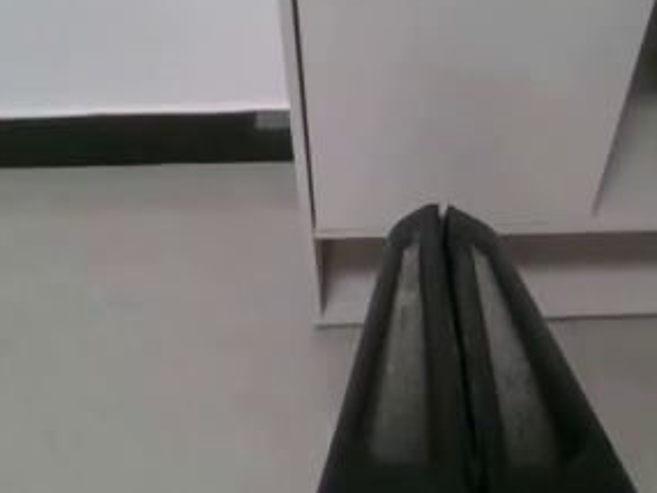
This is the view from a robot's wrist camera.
Depth to the spot at pixel x=10, y=316, please. I need it in m. Number only.

0.689

Can you tell how far the spot at pixel x=72, y=139 is from the camera, in m? Number only.

0.780

what is distance of the spot at pixel x=586, y=5 to the camera
I need it in m. Number only.

0.437

How far away does the spot at pixel x=383, y=97 sit from the point where this was shot, in m? Number only.

0.485

Any idea how far the spot at pixel x=54, y=208 is from the spot at pixel x=10, y=316, in m? Number only.

0.131

